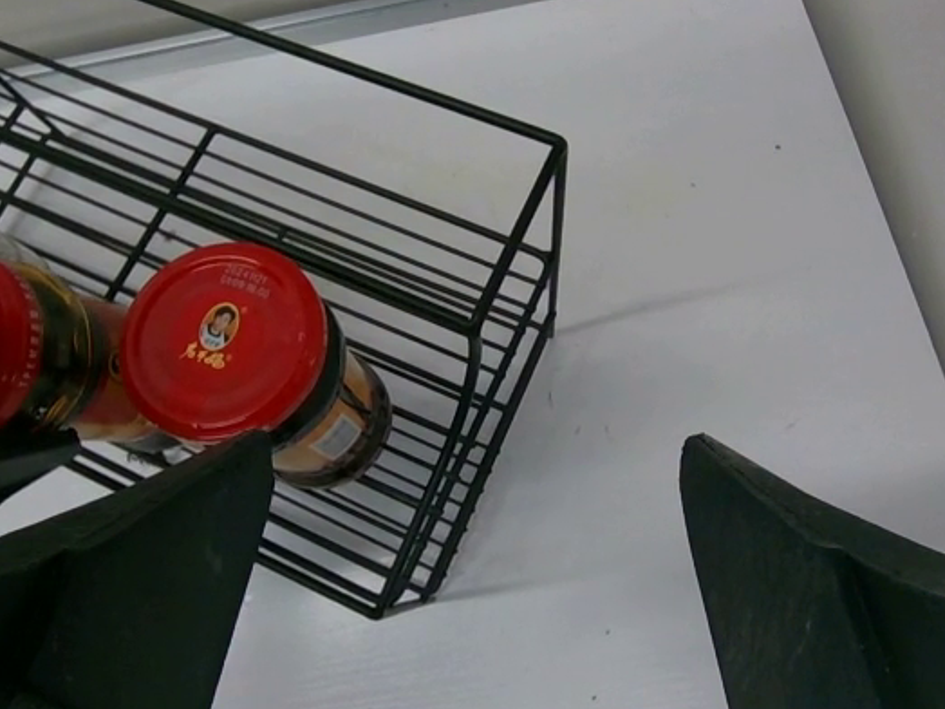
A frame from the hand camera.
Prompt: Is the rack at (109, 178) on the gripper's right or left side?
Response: left

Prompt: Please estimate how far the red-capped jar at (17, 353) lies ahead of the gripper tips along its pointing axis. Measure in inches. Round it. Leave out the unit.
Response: 2

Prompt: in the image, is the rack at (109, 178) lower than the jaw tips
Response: no

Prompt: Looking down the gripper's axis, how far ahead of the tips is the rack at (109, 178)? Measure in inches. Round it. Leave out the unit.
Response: 6

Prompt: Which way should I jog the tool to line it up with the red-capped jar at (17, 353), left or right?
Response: left

